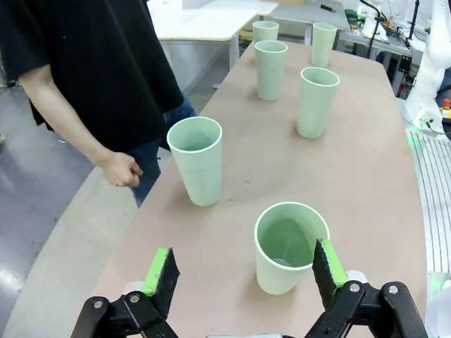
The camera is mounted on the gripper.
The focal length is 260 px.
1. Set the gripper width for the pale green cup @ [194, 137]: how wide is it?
It measures about 7.5 centimetres.
